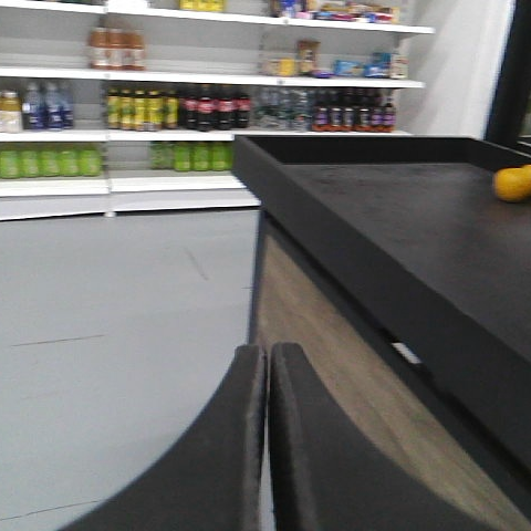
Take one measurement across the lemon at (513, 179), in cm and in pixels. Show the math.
Actual size ≈ 7.4 cm
Endpoints: (513, 168), (513, 201)
Size in the image = 201 - 168 = 33 px
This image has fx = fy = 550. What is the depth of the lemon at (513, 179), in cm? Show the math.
Depth = focal length * actual size / size in the image = 550 * 7.4 / 33 = 123.3 cm
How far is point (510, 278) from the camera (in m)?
0.856
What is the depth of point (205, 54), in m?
3.154
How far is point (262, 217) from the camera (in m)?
1.378
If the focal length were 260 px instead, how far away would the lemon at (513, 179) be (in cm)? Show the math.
Depth = focal length * actual size / size in the image = 260 * 7.4 / 33 = 58.3 cm
